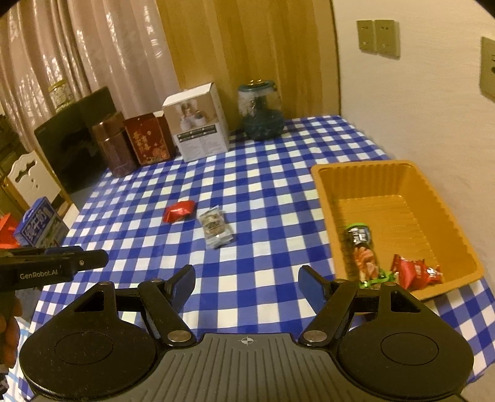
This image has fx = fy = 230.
> If the dark snack near (215, 228) and the long tube-shaped snack near (362, 250) swapped places, which way would the long tube-shaped snack near (362, 250) have to move across the image, left or right?
left
> Is a leftward move in the image the correct choice for getting from the long tube-shaped snack near (362, 250) to the dark snack near (215, 228)?
yes
> Would a student be correct in claiming the camera is closer to the red snack packet near (179, 211) than to the long tube-shaped snack near (362, 250)?
no
